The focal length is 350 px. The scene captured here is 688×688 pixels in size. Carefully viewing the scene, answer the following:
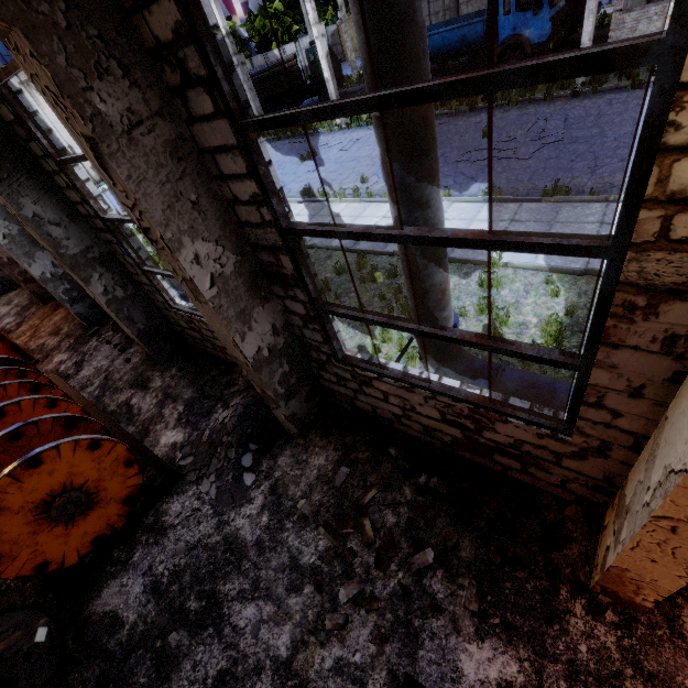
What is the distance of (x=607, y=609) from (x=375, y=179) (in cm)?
1391

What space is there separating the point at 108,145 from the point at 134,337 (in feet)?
19.0

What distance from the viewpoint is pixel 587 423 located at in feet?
10.3

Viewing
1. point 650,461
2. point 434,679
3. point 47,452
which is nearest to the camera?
point 650,461

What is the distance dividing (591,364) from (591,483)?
1.81 meters

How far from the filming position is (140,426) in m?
7.41

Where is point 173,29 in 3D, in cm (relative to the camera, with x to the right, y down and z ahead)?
(-127, -235, 259)

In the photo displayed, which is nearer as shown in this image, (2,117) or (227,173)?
(227,173)

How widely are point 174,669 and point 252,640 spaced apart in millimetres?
1000

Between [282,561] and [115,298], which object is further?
[115,298]

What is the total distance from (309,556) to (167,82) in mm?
5426

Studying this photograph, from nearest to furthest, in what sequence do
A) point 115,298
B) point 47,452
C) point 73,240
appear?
point 47,452 → point 73,240 → point 115,298

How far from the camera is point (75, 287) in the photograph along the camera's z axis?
10.2 m

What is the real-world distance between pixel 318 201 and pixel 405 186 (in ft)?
37.6

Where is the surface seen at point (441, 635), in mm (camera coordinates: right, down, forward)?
(1040, 3088, 3767)

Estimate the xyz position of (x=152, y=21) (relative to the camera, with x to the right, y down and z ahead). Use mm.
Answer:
(-1454, -2453, 2648)

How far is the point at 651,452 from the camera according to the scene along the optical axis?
272 cm

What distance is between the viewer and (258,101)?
81.8 feet

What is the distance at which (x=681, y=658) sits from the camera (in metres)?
3.13

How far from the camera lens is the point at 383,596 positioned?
13.6ft

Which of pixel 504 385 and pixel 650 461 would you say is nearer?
pixel 650 461

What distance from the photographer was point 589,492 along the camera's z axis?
3878 mm

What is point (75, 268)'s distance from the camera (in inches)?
257
